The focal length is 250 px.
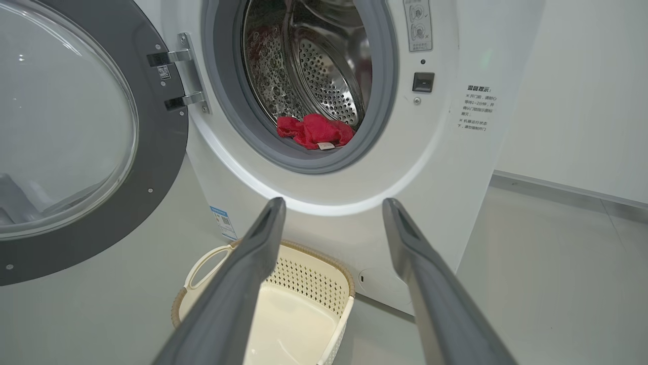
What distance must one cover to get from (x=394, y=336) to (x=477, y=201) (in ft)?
1.02

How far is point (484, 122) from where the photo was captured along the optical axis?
0.25m

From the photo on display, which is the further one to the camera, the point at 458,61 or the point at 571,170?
the point at 571,170

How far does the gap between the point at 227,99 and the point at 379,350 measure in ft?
1.71

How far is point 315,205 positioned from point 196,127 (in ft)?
0.89

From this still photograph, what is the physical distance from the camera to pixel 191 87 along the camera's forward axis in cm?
42.6

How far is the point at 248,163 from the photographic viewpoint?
0.47m

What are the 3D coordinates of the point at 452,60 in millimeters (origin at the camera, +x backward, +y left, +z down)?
(-240, -128, -139)

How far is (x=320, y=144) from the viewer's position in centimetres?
45.0

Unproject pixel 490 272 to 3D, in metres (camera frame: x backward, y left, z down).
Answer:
(-0.565, -0.390, 0.167)

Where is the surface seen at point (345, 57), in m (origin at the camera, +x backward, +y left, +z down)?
(-0.614, -0.055, -0.357)

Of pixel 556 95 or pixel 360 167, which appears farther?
pixel 556 95

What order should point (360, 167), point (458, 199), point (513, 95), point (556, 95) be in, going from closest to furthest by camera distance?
point (513, 95) → point (458, 199) → point (360, 167) → point (556, 95)

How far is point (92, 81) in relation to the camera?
1.034 ft

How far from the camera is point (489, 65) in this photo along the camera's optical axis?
0.729ft

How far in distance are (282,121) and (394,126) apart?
0.23 meters

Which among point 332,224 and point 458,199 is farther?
point 332,224

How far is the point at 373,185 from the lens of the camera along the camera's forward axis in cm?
36.6

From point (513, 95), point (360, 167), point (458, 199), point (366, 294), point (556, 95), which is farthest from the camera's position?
point (556, 95)

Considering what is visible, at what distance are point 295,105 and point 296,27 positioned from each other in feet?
0.63

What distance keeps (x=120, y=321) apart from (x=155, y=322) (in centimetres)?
8.4

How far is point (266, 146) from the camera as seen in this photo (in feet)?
1.42

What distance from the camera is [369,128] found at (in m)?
0.32
